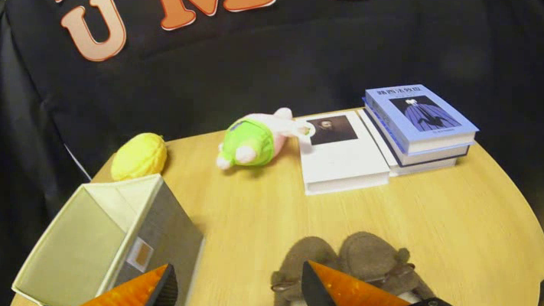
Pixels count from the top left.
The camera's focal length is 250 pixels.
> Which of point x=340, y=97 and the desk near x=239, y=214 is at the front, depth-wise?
Of point x=340, y=97 and the desk near x=239, y=214, nearest the camera position is the desk near x=239, y=214.
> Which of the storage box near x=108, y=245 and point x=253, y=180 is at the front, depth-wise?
Of the storage box near x=108, y=245 and point x=253, y=180, nearest the camera position is the storage box near x=108, y=245.
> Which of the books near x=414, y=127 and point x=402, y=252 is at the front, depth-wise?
Of the books near x=414, y=127 and point x=402, y=252, nearest the camera position is point x=402, y=252.
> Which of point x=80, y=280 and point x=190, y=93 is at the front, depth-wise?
Of point x=80, y=280 and point x=190, y=93, nearest the camera position is point x=80, y=280.
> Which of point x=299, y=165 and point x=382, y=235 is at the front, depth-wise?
Of point x=299, y=165 and point x=382, y=235, nearest the camera position is point x=382, y=235.
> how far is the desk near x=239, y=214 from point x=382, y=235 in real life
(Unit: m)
Taking depth into account, point x=382, y=235 and the desk near x=239, y=214 are 0.26 m apart.
